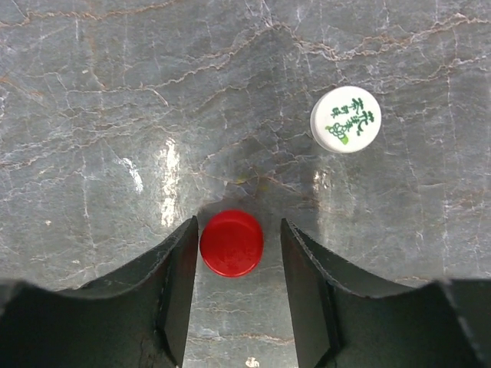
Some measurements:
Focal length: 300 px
(1) If you crop this photo from the top edge downward, is the red cap at [231, 243] the last of the two to be cut away, compared with the white cap at [347, 114]?
Solution: Yes.
(2) To grab the red cap at [231, 243] from the side while staying clear of the white cap at [347, 114], approach from its left or right side, camera's view?
Solution: Left.
(3) Would a block dropped immediately to the image-left of the red cap at [231, 243] crowd the space between the red cap at [231, 243] and the white cap at [347, 114]?
Solution: No.
